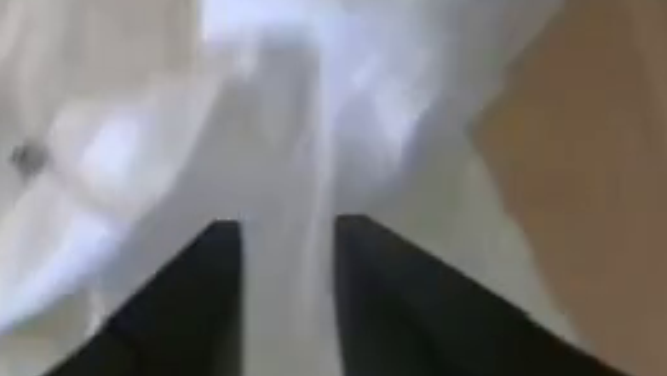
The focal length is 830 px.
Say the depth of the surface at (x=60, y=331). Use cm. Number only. 17.7
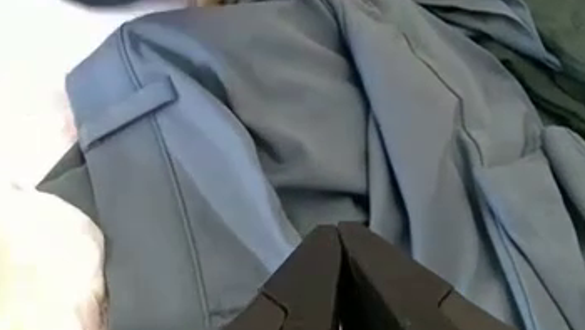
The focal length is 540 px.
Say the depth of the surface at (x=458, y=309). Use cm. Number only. 6.9
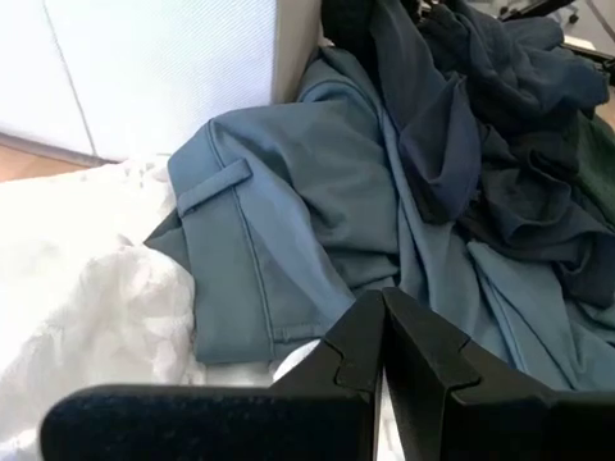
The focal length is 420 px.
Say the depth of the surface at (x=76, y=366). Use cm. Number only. 16.8
